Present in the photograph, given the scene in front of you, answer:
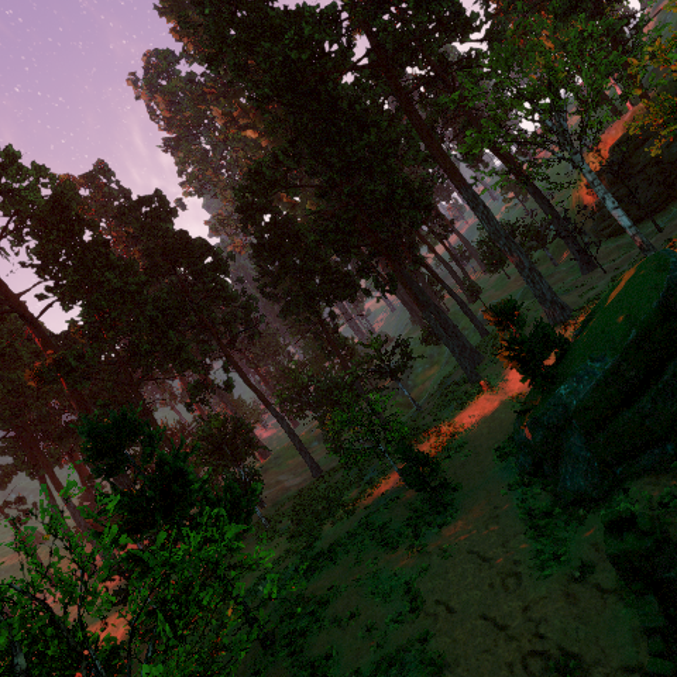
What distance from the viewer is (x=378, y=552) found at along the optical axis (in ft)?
66.1

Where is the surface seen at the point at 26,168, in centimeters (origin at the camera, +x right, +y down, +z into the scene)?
(-2557, -1396, 3780)

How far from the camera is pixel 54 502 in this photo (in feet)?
161

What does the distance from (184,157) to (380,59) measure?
50721mm

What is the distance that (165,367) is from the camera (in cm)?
4087

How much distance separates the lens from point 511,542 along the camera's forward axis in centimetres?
1543

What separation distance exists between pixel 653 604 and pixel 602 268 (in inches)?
1103

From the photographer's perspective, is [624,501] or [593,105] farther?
[593,105]

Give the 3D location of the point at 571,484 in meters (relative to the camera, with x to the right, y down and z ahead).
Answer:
(7.96, 4.96, 15.12)

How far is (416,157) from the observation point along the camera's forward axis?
1334 inches

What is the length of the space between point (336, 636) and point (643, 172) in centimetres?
4110

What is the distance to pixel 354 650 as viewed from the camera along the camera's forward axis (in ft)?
50.8

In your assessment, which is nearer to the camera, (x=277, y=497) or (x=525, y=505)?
(x=525, y=505)

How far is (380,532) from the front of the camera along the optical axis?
2166cm

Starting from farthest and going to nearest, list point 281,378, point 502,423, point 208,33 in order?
point 281,378, point 208,33, point 502,423

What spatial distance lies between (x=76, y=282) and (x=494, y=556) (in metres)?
31.4

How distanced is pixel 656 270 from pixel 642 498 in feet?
22.6

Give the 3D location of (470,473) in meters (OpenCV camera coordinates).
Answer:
(6.37, 6.46, 21.52)

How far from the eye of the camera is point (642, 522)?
9490mm

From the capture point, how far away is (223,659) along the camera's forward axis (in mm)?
19488

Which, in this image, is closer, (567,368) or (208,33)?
(567,368)

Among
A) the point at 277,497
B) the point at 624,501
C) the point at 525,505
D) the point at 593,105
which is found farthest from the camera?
the point at 277,497

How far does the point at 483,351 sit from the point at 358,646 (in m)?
24.1
